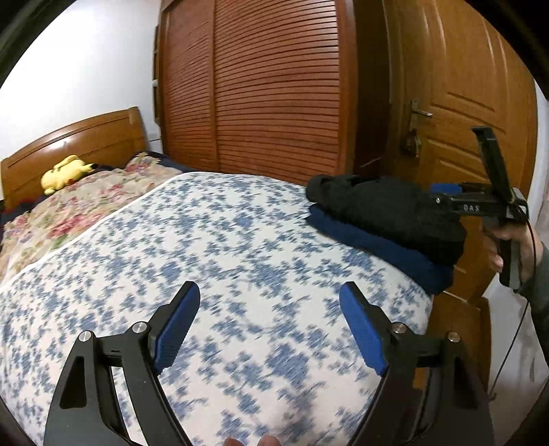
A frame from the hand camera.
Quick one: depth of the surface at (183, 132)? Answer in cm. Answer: 116.6
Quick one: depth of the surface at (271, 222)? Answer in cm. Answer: 51.7
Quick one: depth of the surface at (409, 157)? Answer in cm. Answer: 85.2
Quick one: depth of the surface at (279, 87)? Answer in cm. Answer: 62.4
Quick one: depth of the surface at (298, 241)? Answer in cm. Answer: 45.2
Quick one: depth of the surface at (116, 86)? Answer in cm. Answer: 110.7
